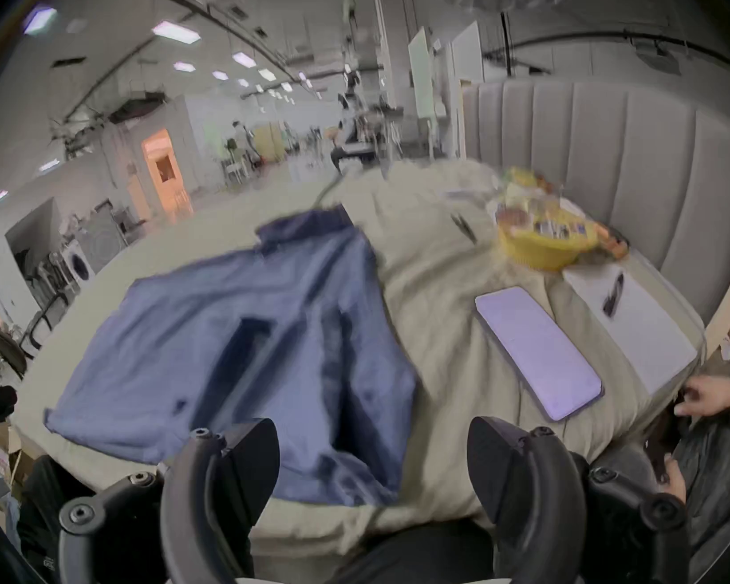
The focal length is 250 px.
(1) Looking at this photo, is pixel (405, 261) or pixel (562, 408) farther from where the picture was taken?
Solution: Pixel (405, 261).
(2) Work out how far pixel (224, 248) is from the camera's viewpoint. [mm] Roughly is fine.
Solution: 550 millimeters.
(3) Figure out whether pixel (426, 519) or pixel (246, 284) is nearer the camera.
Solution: Pixel (426, 519).
